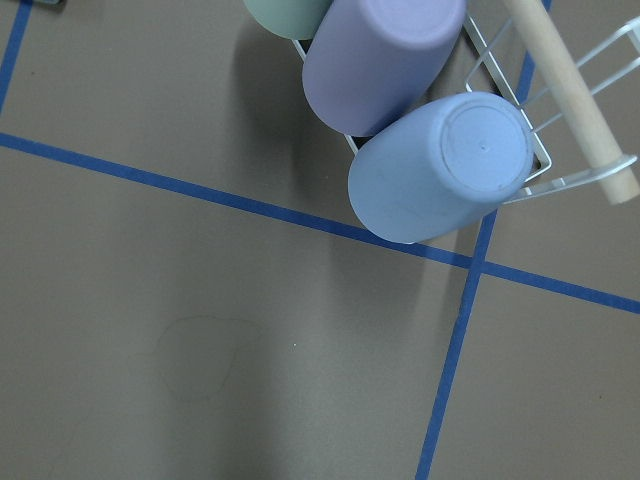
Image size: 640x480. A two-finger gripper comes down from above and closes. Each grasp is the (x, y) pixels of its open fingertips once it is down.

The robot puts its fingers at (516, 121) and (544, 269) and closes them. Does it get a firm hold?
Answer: No

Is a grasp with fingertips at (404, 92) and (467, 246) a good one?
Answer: Yes

